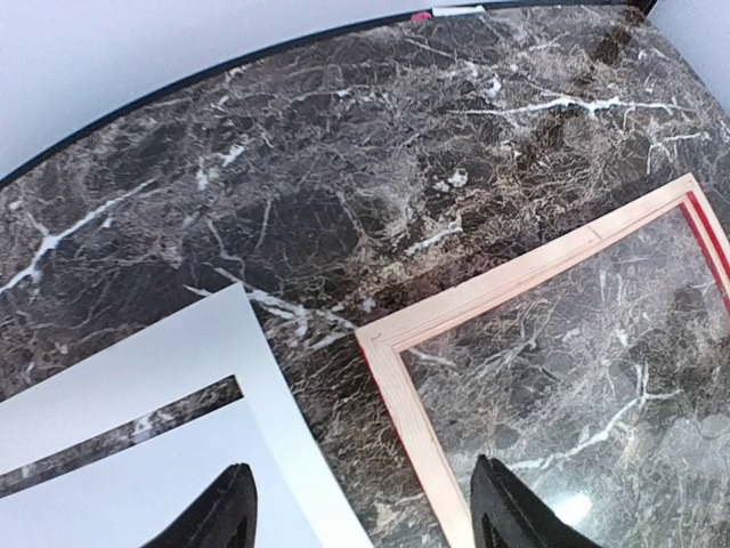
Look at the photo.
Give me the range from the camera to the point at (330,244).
24.2 centimetres
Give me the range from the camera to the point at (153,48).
25.3 centimetres
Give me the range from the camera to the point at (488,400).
21.8 centimetres
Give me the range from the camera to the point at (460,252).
24.4 centimetres
